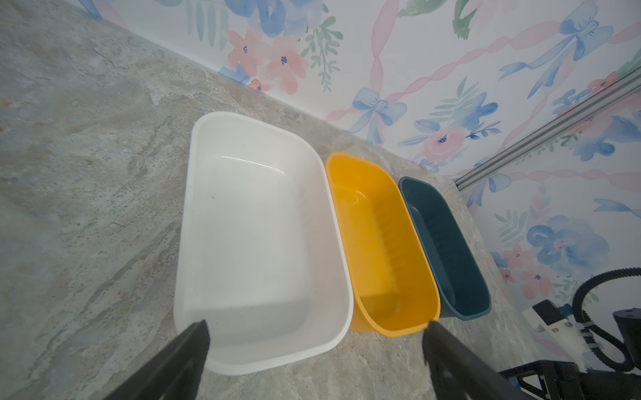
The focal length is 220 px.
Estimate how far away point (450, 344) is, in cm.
7.7
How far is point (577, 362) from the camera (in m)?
0.325
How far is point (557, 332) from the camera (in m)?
0.341
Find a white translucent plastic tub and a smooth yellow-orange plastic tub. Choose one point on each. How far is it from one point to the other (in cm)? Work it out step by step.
White translucent plastic tub: pixel (263, 277), depth ≈ 25.9 cm
Smooth yellow-orange plastic tub: pixel (397, 302), depth ≈ 35.5 cm
Gap in the image plane ≈ 20.0 cm
Depth gap = 35.5 - 25.9 = 9.6 cm
Straight-line distance = √(gap in the image plane² + depth gap²) = √(20.0² + 9.6²) = 22.2 cm
